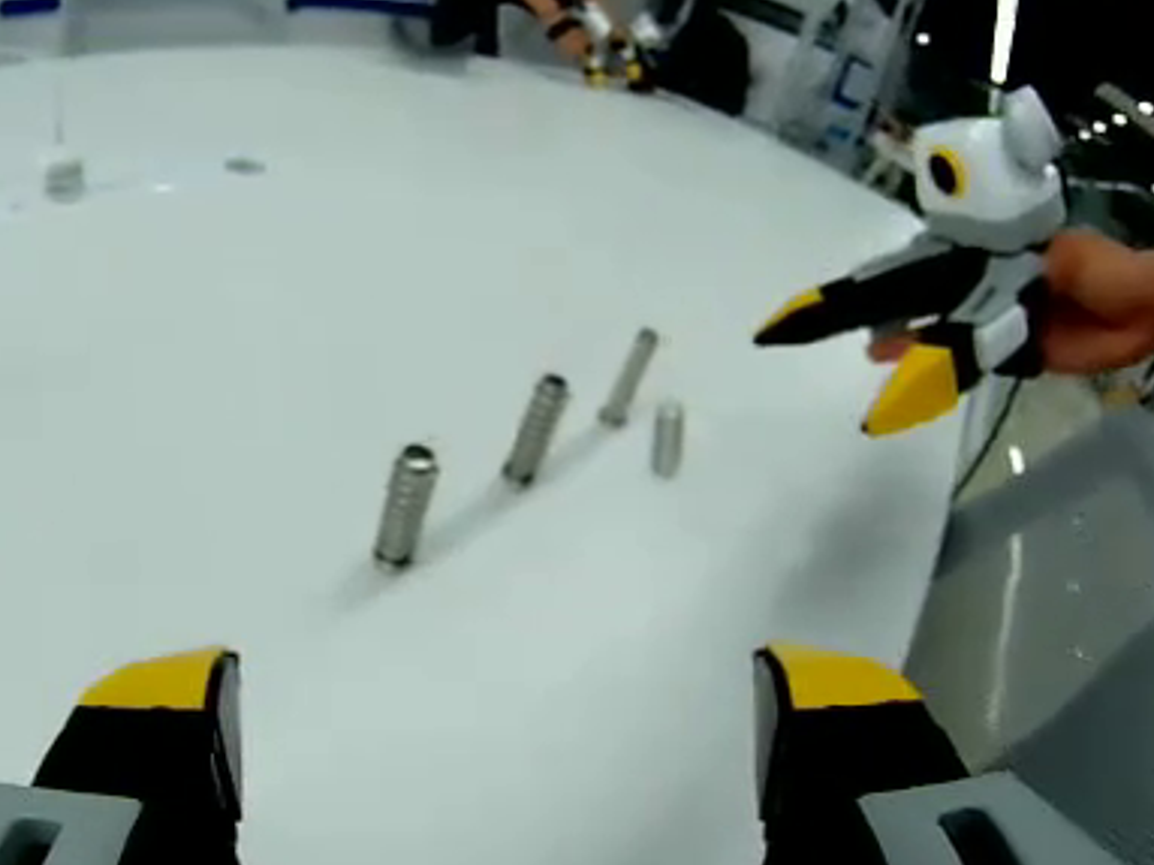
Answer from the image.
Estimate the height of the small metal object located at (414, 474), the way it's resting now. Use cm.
5.8
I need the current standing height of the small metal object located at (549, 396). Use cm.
5.5
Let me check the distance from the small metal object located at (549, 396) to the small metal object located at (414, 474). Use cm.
8.0
